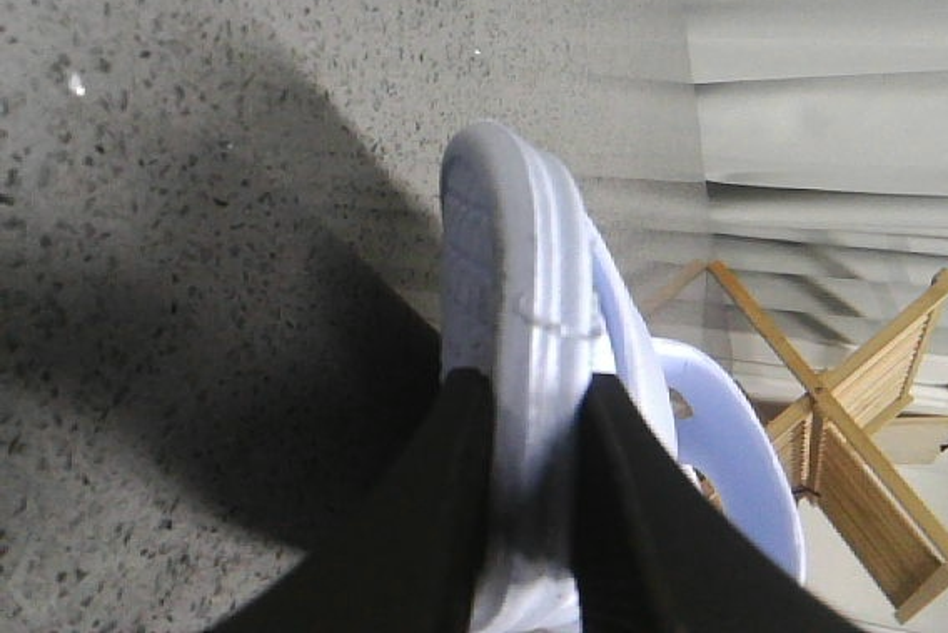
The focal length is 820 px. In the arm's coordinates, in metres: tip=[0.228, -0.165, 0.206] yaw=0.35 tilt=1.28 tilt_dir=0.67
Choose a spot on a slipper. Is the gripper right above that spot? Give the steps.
Slipper: at (519, 251)
Spot straight below the gripper: (65, 374)
Gap right in the image ≈ -0.007 m, after correcting for the viewing angle (in raw pixels, the point is right of the landing spot)
Gap up in the image ≈ 0.026 m
Image right, in the arm's axes = (cos(yaw), sin(yaw)) = (cos(0.35), sin(0.35)) = (0.939, 0.343)
Image up, in the arm's axes = (-sin(yaw), cos(yaw)) = (-0.343, 0.939)
Move = gap right × image right + gap up × image up = -0.007 × (0.939, 0.343) + 0.026 × (-0.343, 0.939) = (-0.015, 0.022) m
Goal = tip + move = (0.228, -0.165) + (-0.015, 0.022) = (0.213, -0.143) m
Distance to move = √((-0.015)² + 0.022²) = 0.027 m
Lined up (within 0.02 m)? 0.027 ≥ 0.02, so no
